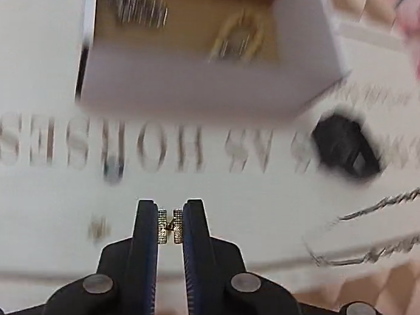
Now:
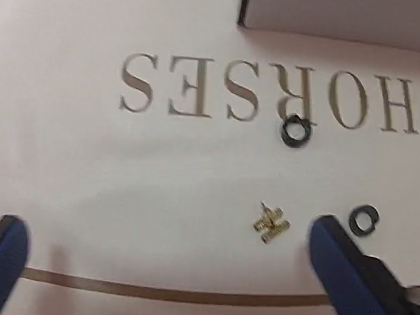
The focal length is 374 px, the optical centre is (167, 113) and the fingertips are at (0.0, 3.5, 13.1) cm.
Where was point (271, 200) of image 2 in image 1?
[98, 216]
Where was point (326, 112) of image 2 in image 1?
[135, 158]
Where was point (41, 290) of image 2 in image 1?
out of view
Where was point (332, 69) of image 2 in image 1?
[142, 120]
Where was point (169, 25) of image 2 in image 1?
[31, 93]
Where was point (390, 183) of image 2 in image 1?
[180, 207]
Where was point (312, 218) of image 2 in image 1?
[127, 230]
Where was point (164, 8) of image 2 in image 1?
[26, 79]
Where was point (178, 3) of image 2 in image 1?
[36, 76]
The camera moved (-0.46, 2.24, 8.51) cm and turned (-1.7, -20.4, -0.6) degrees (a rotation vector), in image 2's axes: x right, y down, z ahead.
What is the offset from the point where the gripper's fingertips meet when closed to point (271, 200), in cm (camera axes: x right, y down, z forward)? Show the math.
In image 1: (98, 216)
Lens distortion: too large to triangulate
Estimated depth ≈ 14.5 cm
Right of the camera ≈ 4.2 cm
Down from the camera ≈ 3.5 cm
From the fingertips = (right, down, depth) - fingertips = (4.2, 3.5, 14.5) - (0.0, 3.5, 13.1) = (4.2, 0.0, 1.4) cm
Between the fingers? maybe
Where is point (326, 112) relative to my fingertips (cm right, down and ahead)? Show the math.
In image 1: (135, 158)
Lens distortion: too large to triangulate
Estimated depth ≈ 15.7 cm
Right of the camera ≈ 7.2 cm
Down from the camera ≈ 0.0 cm
From the fingertips = (right, down, depth) - fingertips = (7.2, 0.0, 15.7) - (0.0, 3.5, 13.1) = (7.2, -3.5, 2.6) cm
Between the fingers? no
